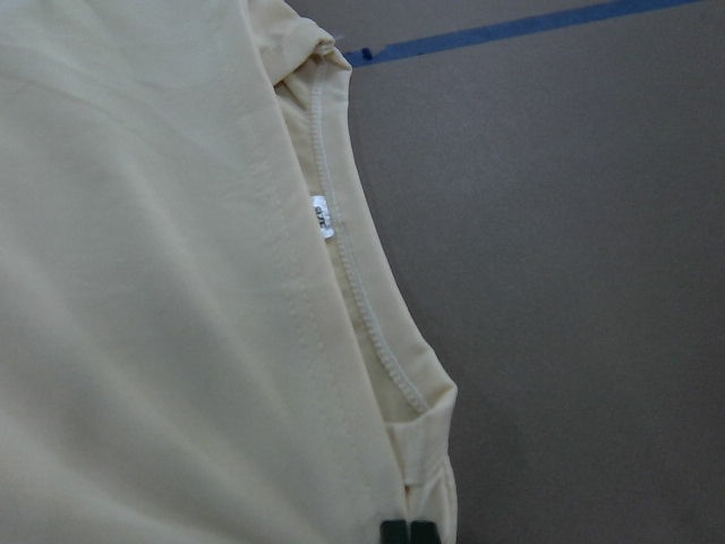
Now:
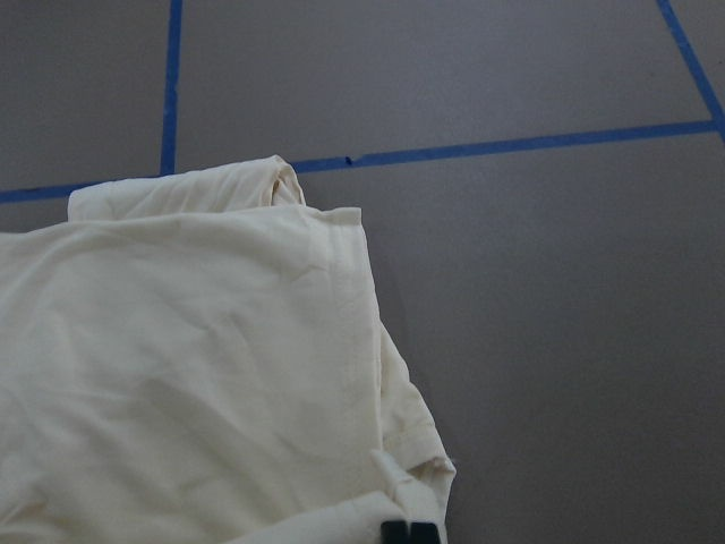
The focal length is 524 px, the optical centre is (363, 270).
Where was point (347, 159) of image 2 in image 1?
[365, 52]
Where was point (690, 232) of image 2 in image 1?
out of view
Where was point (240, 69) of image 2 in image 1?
out of view
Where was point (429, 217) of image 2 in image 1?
[506, 116]
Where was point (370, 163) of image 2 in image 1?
[403, 53]
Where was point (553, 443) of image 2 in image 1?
out of view
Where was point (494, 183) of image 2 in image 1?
[594, 60]
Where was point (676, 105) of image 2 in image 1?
out of view
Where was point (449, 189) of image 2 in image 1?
[528, 76]
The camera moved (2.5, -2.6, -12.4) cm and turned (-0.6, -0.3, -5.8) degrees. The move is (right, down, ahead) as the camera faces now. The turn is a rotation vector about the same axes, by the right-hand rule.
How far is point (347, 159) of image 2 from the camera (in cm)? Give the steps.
Match in image 1: (365, 52)
Lens distortion: small
Corrected for the turn = (365, 52) rotated by (0.6, 0.3, 5.8) degrees = (390, 47)
Parallax in y = 47 - 159 = -112 px
Pixels from centre = 47 - 270 = -223 px
Depth = (focal length * move down - pixels from centre * move ahead) / parallax = (524 * (-2.6) - (-223) * (-12.4)) / (-112) = (-1362.4 - 2765.2) / (-112) = -4127.6 / (-112) = 36.9 cm
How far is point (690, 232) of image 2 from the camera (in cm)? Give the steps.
Match in image 1: out of view, so can't triangulate
Depth ≈ 33.6 cm
